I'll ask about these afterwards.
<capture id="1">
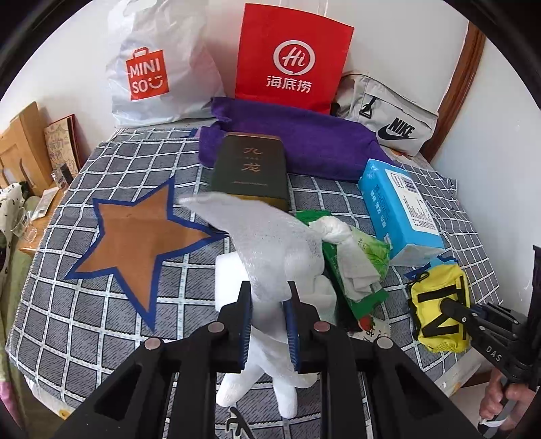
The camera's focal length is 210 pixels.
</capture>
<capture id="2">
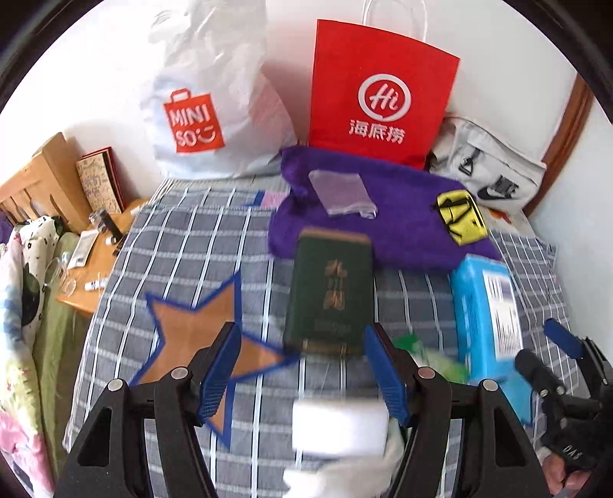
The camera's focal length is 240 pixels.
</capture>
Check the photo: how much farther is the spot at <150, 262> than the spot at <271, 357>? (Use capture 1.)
roughly 7.6 cm
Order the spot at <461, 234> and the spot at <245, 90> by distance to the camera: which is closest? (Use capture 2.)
the spot at <245, 90>
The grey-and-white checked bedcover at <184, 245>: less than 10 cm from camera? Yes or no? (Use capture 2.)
no
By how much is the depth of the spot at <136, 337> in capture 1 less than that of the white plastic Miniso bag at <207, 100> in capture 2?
7.4 cm
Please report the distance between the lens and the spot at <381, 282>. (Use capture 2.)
roughly 28.6 cm
